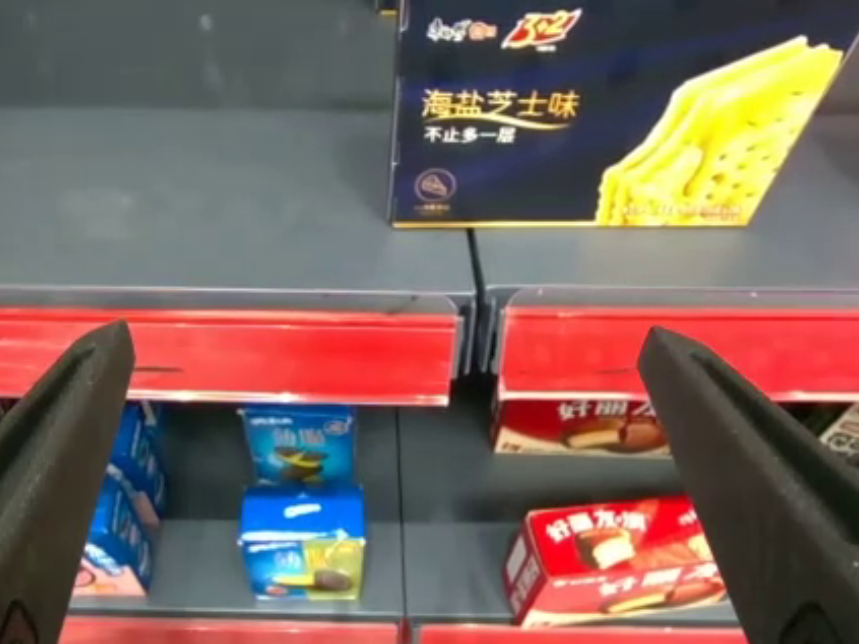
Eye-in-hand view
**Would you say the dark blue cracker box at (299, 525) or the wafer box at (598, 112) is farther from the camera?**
the dark blue cracker box

